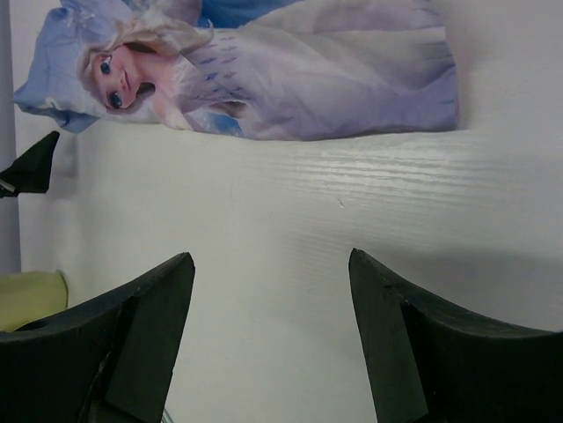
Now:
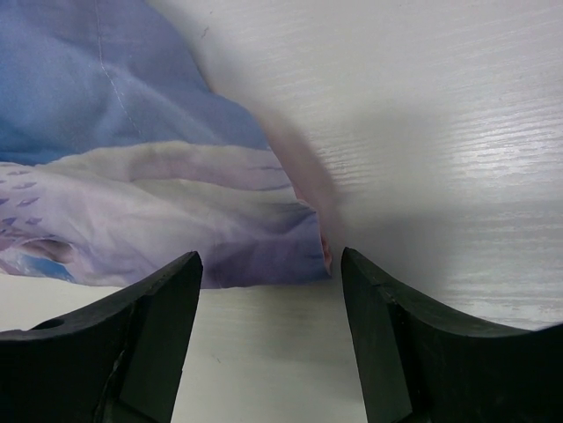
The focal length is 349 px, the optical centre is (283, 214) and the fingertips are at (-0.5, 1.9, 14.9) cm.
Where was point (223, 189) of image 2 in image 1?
[386, 33]
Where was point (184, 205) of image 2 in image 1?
[344, 64]
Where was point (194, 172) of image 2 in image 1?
[366, 21]
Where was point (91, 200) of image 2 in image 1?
[274, 61]
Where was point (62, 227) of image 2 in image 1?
[249, 79]
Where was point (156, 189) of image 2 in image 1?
[327, 47]
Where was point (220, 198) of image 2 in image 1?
[379, 47]
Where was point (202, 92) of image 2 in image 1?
out of view
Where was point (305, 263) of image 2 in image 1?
[439, 110]
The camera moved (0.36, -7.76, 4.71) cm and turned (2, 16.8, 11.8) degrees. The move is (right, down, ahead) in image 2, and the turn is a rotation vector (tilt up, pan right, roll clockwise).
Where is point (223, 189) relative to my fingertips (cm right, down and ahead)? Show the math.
Same point in image 1: (386, 33)
Lens distortion: small
Corrected for the turn = (386, 33) rotated by (-2, -16.8, -11.8) degrees = (245, 47)
Disparity in y = 47 - 189 = -142 px
Pixels from centre = 47 - 214 = -167 px
Depth = (focal length * move down - pixels from centre * move ahead) / disparity = (349 * (-7.76) - (-167) * 4.71) / (-142) = (-2708.24 - (-786.57)) / (-142) = -1921.67 / (-142) = 13.5 cm
Right of the camera = (x - centre x) * depth / focal length = (223 - 283) * 13.5 / 349 = -2.3 cm
Down from the camera = (y - centre y) * depth / focal length = (189 - 214) * 13.5 / 349 = -1.0 cm
From the fingertips = (right, down, depth) - fingertips = (-2.3, -1.0, 13.5) - (-0.5, 1.9, 14.9) = (-1.8, -2.9, -1.4) cm
Between the fingers? no
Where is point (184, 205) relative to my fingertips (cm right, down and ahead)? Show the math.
Same point in image 1: (344, 64)
Lens distortion: small
Corrected for the turn = (344, 64) rotated by (-2, -16.8, -11.8) degrees = (211, 79)
Disparity in y = 79 - 205 = -126 px
Pixels from centre = 79 - 214 = -135 px
Depth = (focal length * move down - pixels from centre * move ahead) / disparity = (349 * (-7.76) - (-135) * 4.71) / (-126) = (-2708.24 - (-635.85)) / (-126) = -2072.39 / (-126) = 16.4 cm
Right of the camera = (x - centre x) * depth / focal length = (184 - 283) * 16.4 / 349 = -4.7 cm
Down from the camera = (y - centre y) * depth / focal length = (205 - 214) * 16.4 / 349 = -0.4 cm
From the fingertips = (right, down, depth) - fingertips = (-4.7, -0.4, 16.4) - (-0.5, 1.9, 14.9) = (-4.2, -2.3, 1.5) cm
Between the fingers? no
